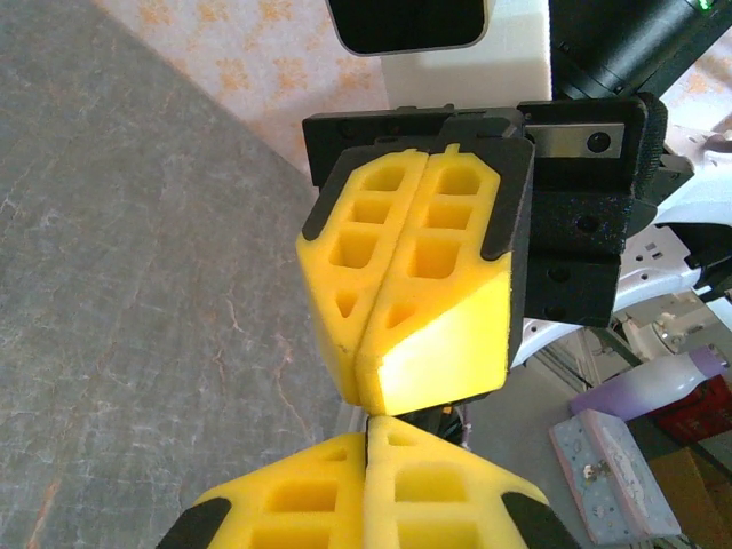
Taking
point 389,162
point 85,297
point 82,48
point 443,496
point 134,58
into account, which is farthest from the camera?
point 134,58

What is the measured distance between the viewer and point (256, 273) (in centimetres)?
52.0

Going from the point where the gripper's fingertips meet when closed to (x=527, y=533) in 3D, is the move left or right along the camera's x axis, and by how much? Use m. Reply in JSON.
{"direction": "right", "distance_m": 0.019}

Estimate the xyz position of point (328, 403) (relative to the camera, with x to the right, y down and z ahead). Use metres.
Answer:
(-0.034, 0.135, 0.477)

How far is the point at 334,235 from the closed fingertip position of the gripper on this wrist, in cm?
4.7

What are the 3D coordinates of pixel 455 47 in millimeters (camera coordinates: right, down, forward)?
(26, -62, 122)

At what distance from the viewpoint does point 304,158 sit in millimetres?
747

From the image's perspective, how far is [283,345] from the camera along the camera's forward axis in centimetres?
48.3

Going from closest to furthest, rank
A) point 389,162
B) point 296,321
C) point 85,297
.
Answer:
point 389,162, point 85,297, point 296,321

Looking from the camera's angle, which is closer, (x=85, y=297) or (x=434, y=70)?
(x=434, y=70)

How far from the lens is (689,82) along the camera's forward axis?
431 millimetres

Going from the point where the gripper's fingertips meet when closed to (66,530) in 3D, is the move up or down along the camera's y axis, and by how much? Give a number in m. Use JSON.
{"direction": "down", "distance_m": 0.126}

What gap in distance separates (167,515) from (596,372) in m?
0.997

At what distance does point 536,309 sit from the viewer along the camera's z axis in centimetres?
14.9

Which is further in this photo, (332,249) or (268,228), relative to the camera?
(268,228)

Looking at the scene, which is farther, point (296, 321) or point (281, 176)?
point (281, 176)

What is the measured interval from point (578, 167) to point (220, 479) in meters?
0.347

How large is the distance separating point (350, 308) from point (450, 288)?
21 millimetres

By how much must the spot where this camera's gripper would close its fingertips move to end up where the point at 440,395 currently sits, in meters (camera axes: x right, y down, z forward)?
(0.016, -0.009, 0.002)

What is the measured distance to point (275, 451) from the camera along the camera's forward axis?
404 millimetres

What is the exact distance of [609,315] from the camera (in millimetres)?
140

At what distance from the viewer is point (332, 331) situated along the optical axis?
8.9cm

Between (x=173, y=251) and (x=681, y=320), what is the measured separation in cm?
134.4

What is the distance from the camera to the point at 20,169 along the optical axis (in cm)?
40.4

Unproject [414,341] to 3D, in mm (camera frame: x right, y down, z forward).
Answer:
(10, 12, 85)

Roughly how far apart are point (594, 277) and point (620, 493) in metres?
0.653

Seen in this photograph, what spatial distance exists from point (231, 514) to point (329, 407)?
16.86 inches
